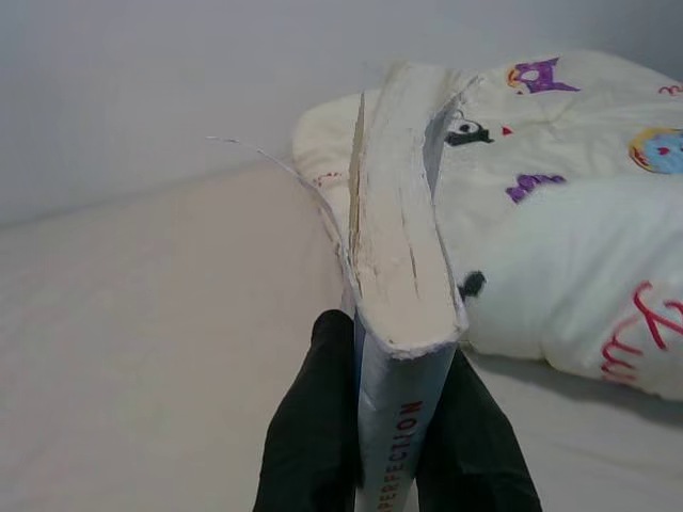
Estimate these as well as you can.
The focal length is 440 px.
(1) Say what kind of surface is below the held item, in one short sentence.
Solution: It is a plain, pale, off-white surface that may be a bed sheet.
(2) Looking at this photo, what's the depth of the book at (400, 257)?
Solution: 6.7 centimeters
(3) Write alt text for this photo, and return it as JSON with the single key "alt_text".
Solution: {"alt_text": "Black gripper fingers holding a worn book with PERFECTION on its spine, beside a white cartoon-patterned fabric item on a pale surface"}
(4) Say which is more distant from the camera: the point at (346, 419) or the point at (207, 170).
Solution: The point at (207, 170)
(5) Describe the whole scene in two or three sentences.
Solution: Two black gripper fingers hold a worn book upright, with its spine facing the camera and its cover edges frayed. Behind it on the right is a puffy white fabric item, like a pillow or quilt, decorated with colourful cartoon designs and red lettering. The surface below is pale and plain, and so is the wall behind.
